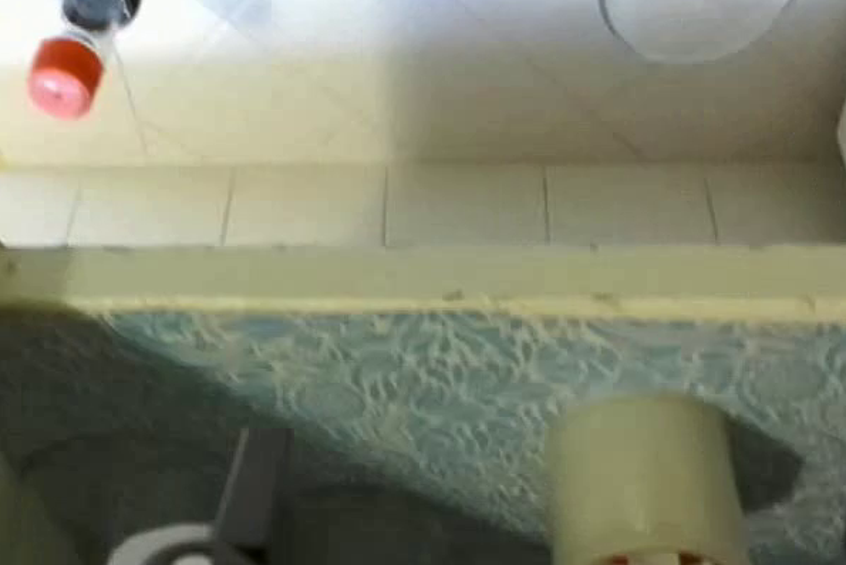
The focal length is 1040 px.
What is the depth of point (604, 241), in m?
0.70
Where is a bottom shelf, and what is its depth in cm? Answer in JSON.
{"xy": [336, 383], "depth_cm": 31.6}
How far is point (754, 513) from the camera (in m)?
0.36
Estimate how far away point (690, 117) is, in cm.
69.1
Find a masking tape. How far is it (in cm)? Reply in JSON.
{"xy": [643, 498], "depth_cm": 30.5}
